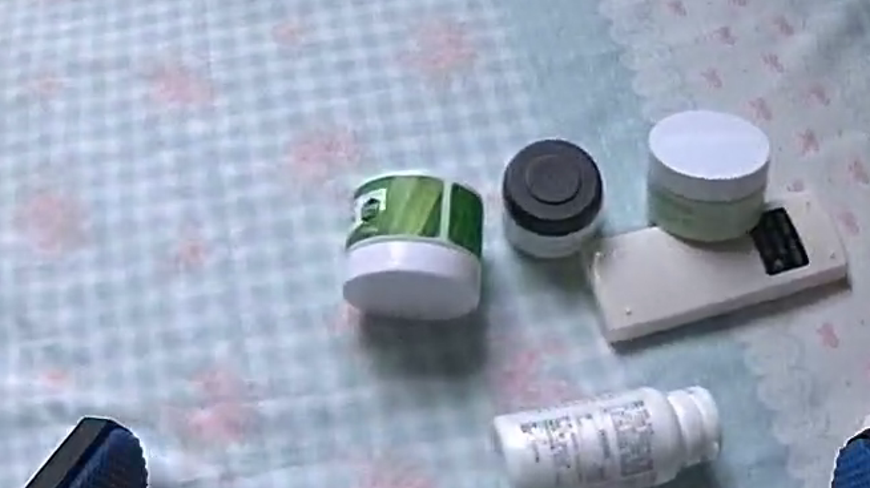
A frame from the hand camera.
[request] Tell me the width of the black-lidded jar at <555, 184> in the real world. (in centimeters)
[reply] The black-lidded jar at <555, 184>: about 5.1 cm.
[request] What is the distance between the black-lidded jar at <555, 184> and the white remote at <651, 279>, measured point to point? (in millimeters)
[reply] Looks like 74 mm.
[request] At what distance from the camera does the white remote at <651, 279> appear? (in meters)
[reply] About 0.433 m.
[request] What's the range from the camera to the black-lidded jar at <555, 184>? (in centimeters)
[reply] It's about 42.4 cm away.
